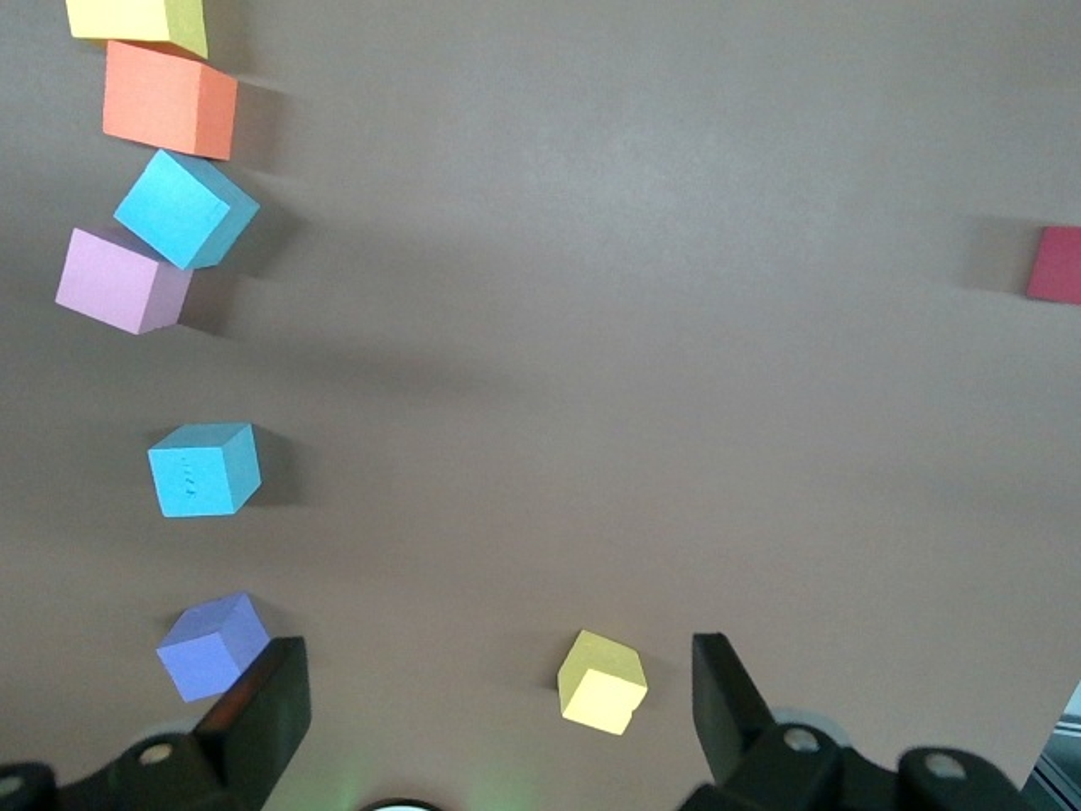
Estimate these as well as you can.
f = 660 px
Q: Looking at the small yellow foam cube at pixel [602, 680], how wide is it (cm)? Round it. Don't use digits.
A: eight centimetres
